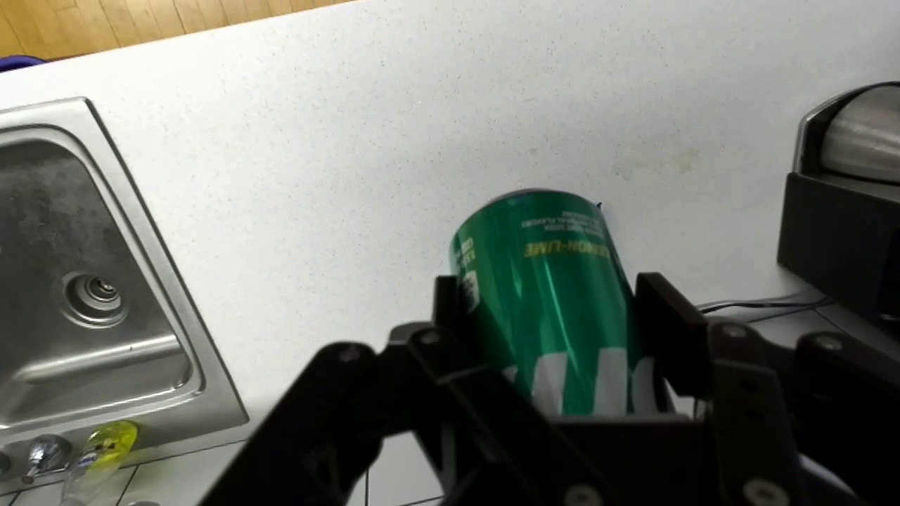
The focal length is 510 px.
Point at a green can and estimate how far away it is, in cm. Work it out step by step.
Position in the image: (545, 289)
Endpoints: (474, 336), (629, 288)
Apparent size = sqrt((629 - 474)**2 + (336 - 288)**2) = 162 px
Real size ~ 4.8 cm
Distance = focal length * real size / apparent size = 510 * 4.8 / 162 = 15.1 cm
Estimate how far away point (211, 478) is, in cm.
82.0
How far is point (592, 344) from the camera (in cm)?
13.2
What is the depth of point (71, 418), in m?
0.828
